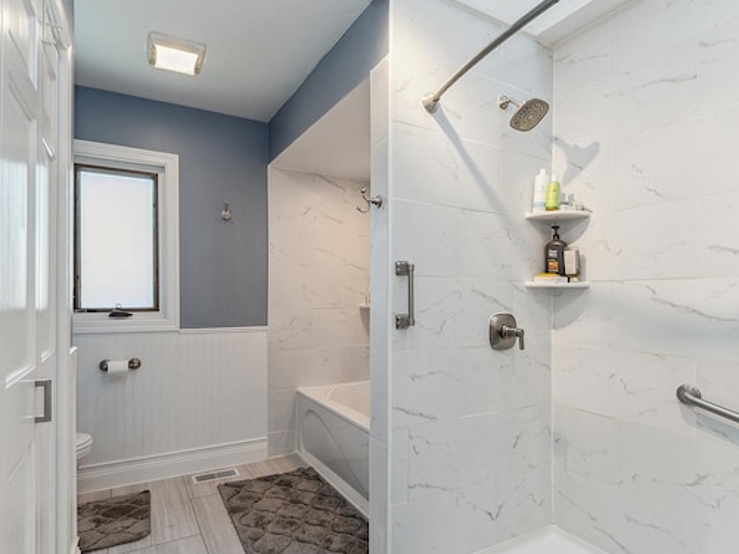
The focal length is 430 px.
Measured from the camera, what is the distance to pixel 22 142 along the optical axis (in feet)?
3.20

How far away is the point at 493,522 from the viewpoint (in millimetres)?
1924

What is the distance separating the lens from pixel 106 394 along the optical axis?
268cm

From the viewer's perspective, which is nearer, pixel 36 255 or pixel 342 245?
pixel 36 255

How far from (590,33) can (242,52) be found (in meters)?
1.75

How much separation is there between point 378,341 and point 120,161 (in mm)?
2230

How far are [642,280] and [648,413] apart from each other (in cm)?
54

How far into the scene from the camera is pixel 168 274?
2882 millimetres

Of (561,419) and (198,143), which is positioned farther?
(198,143)

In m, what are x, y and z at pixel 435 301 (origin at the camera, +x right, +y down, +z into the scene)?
(0.28, 0.10, 1.78)

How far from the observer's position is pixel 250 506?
7.92 feet

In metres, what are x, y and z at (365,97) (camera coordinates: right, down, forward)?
(-0.02, -0.88, 2.09)

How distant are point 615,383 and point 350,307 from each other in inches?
79.7

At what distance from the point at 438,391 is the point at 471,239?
2.20 feet

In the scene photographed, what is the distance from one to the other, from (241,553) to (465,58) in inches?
98.5

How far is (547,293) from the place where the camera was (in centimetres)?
211

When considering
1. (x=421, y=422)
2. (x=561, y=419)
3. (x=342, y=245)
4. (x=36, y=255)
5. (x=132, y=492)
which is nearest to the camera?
(x=36, y=255)

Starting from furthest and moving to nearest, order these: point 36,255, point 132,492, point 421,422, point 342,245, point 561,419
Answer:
point 342,245 > point 132,492 > point 561,419 > point 421,422 > point 36,255

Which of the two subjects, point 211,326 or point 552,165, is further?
point 211,326

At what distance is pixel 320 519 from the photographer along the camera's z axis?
2.30m

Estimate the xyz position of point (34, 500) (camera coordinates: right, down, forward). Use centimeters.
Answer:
(-91, 61, 112)

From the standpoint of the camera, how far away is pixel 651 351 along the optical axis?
174 centimetres

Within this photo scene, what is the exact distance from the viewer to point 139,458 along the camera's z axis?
2.74 meters
